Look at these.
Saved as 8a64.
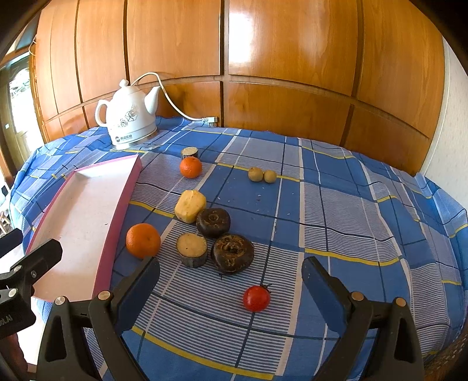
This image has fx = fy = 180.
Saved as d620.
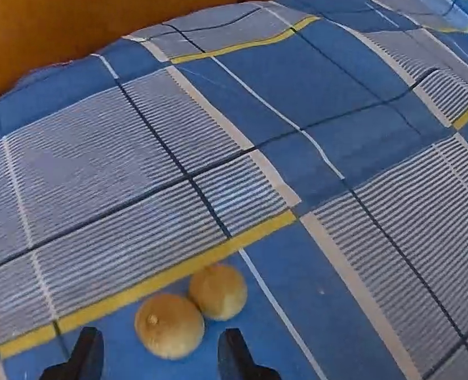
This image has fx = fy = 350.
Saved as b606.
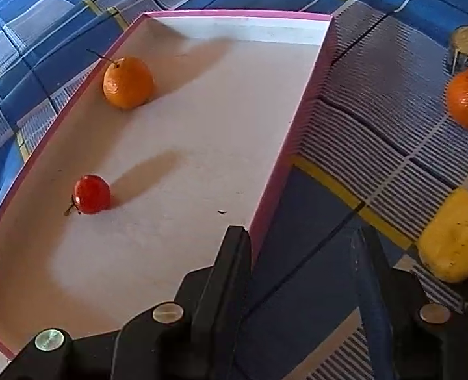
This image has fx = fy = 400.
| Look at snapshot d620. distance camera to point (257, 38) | 296 mm |
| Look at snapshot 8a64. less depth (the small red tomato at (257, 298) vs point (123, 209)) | the small red tomato at (257, 298) |
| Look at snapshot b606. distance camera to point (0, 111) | 350 mm |
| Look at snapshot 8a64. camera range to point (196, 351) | 122 mm |
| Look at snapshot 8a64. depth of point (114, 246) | 187 mm |
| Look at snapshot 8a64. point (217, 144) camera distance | 415 mm |
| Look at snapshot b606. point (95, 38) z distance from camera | 384 mm |
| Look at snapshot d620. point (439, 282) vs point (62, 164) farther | point (62, 164) |
